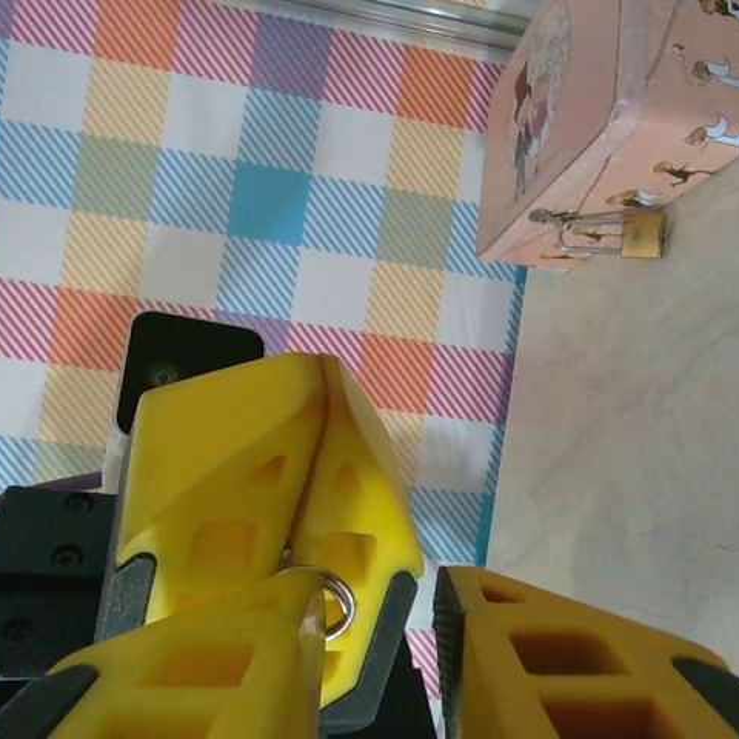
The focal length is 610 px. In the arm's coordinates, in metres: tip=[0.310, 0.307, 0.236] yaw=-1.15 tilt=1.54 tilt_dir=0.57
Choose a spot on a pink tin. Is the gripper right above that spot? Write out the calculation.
Pink tin: pixel (625, 100)
Spot straight below the gripper: (379, 599)
Gap right in the image ≈ 0.045 m
Gap up in the image ≈ 0.298 m
Image right, in the arm's axes = (cos(yaw), sin(yaw)) = (cos(-1.15), sin(-1.15)) = (0.408, -0.913)
Image up, in the arm's axes = (-sin(yaw), cos(yaw)) = (0.913, 0.408)
Move = gap right × image right + gap up × image up = 0.045 × (0.408, -0.913) + 0.298 × (0.913, 0.408) = (0.290, 0.080) m
Goal = tip + move = (0.310, 0.307) + (0.290, 0.080) = (0.600, 0.387) m
Distance to move = √(0.290² + 0.080²) = 0.301 m
Lined up (within 0.02 m)? 0.301 ≥ 0.02, so no
